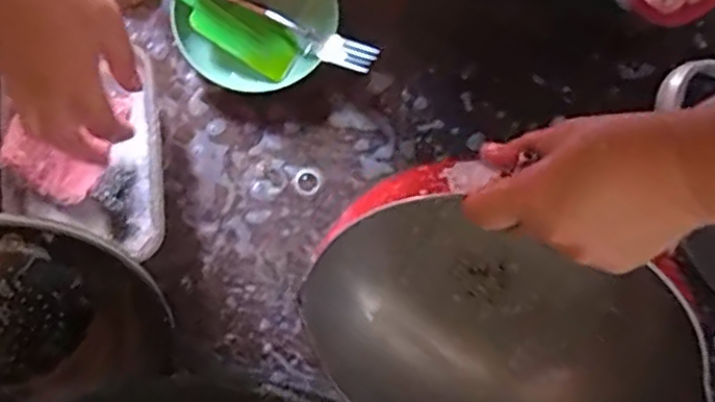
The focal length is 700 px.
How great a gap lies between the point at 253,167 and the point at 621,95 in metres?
0.33

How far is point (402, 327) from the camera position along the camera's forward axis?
0.57 m

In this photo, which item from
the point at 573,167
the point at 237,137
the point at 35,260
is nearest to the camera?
the point at 573,167

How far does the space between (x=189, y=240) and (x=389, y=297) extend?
0.554ft

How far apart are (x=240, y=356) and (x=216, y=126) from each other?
7.52 inches

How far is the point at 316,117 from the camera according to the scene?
60.5 centimetres

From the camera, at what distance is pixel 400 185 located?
44.3 centimetres

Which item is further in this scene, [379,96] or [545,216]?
[379,96]

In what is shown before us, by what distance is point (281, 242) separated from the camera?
586mm

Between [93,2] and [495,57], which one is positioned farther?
[495,57]

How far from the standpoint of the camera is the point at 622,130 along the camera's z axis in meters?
0.37

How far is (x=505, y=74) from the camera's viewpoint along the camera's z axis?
62.7 centimetres

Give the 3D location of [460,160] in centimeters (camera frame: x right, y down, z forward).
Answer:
(6.0, -2.5, 43.6)

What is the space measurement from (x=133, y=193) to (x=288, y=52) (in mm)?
185

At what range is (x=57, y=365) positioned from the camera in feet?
1.74

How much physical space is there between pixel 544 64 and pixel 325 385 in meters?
0.33

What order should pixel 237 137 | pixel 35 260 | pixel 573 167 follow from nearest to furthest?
pixel 573 167, pixel 35 260, pixel 237 137

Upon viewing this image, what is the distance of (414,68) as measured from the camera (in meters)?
0.62

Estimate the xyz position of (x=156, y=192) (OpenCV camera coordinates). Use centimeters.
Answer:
(-15.5, -0.6, 52.5)

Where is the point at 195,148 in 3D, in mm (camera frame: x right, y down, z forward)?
(-139, -45, 583)

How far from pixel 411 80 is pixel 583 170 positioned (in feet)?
0.90

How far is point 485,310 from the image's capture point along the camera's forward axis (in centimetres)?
56.5

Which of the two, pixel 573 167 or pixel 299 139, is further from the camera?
pixel 299 139
